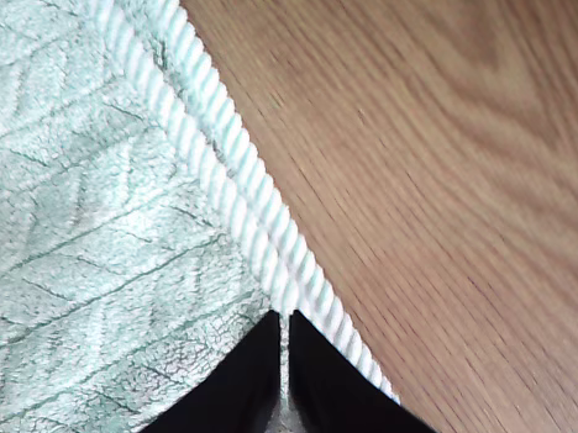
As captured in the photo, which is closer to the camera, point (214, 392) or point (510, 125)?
point (214, 392)

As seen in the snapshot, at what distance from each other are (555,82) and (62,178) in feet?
0.571

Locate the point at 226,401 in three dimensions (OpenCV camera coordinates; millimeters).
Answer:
(-10, 29, 88)

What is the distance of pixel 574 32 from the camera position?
0.664 feet

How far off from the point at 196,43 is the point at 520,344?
0.495 ft

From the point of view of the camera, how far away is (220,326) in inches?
7.27

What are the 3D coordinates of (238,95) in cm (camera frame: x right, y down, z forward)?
(-1.8, -4.3, 19.7)

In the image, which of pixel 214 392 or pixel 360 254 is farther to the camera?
pixel 360 254

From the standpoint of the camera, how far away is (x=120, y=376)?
18.2 cm

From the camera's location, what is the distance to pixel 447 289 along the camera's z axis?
0.194 meters

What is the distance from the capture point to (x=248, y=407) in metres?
0.086

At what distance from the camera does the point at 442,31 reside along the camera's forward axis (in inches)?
7.92

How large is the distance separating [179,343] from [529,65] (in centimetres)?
15.5

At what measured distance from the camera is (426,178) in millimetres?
197

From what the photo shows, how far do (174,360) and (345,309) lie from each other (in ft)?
0.196

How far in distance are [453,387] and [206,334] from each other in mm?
85

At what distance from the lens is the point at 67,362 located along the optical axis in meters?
0.182

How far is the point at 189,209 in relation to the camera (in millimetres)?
186

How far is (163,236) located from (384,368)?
3.41 inches

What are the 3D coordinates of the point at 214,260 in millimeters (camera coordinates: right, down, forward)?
(-25, 15, 185)

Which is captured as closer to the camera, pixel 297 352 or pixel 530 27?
pixel 297 352
